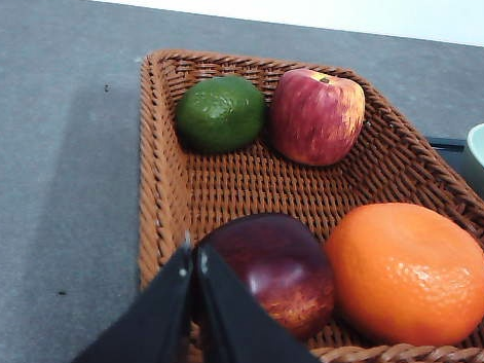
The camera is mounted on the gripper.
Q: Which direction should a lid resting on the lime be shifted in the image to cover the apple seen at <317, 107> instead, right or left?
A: Right
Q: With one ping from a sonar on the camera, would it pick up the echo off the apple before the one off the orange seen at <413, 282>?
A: No
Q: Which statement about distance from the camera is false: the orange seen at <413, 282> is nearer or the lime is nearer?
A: The lime is nearer
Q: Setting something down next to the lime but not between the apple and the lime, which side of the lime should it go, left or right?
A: Left
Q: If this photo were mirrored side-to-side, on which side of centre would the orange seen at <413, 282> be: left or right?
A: Left
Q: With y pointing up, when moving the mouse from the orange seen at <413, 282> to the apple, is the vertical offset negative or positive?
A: Positive
